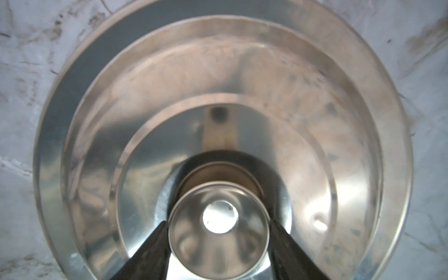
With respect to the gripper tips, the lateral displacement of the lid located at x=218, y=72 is 0.2 cm left.
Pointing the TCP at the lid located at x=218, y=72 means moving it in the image up.
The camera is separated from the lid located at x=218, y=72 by 10.0 cm.
